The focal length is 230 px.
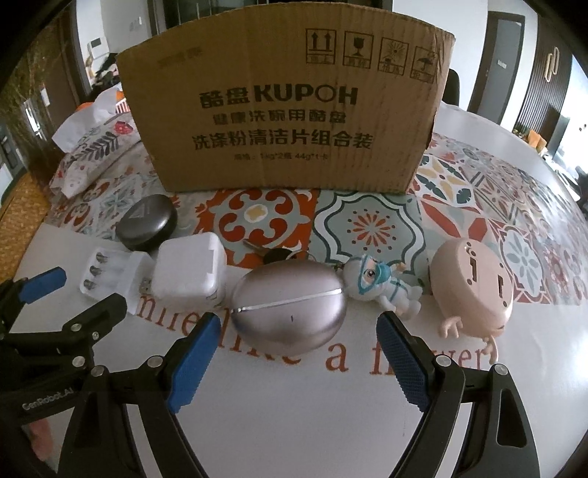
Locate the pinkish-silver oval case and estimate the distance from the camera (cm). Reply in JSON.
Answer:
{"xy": [289, 311], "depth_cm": 10.5}

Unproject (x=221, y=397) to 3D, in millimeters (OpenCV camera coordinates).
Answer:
(-43, 81, 104)

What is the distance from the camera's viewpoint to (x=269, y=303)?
0.351 feet

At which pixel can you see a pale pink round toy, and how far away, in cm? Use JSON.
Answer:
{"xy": [472, 285], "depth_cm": 9.8}

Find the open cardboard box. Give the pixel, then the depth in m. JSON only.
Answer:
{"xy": [287, 107], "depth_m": 0.124}

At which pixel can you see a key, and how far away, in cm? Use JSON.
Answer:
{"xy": [274, 252], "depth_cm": 15.2}

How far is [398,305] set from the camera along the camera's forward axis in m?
0.119

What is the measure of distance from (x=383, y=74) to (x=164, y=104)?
5.81 inches

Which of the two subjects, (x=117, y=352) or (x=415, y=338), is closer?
(x=415, y=338)

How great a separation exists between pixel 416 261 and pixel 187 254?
0.508ft

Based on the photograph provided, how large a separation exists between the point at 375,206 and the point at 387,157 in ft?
0.146

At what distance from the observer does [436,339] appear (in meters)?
0.118

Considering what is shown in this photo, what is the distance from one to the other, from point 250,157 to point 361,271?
0.384 ft

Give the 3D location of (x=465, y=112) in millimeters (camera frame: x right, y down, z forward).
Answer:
(466, -389, 403)

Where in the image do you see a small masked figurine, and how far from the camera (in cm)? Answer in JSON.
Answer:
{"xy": [382, 289], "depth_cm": 11.8}

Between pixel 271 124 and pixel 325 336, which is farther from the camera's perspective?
pixel 271 124

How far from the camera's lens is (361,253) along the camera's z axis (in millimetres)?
155

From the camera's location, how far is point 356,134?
13.7 cm

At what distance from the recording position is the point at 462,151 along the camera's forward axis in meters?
0.256

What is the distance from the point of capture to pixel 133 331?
4.84 inches

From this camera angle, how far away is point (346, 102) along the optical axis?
0.386 ft
